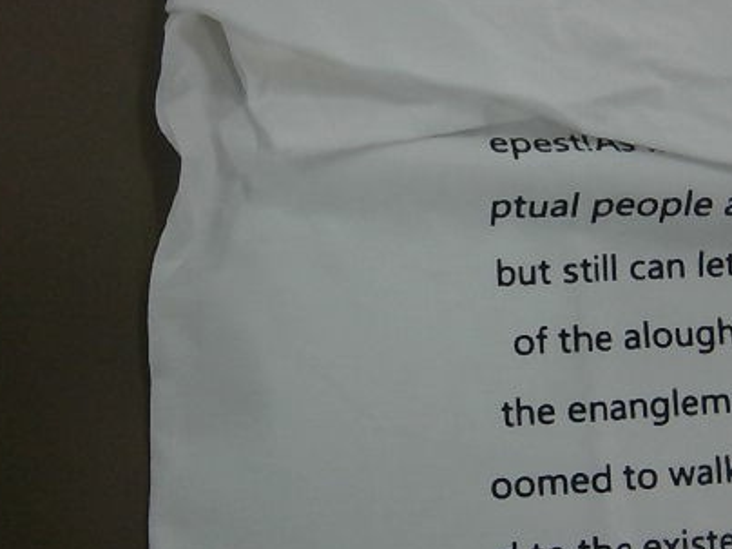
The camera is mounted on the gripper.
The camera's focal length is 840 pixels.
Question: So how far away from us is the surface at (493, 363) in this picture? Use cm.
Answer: 27.1 cm.

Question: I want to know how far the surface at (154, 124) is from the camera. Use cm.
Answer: 26.4 cm.

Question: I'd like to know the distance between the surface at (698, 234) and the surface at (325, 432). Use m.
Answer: 0.139 m.

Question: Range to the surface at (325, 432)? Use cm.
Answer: 26.4 cm.

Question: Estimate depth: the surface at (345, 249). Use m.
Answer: 0.268 m.

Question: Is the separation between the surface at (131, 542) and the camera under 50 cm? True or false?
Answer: True.

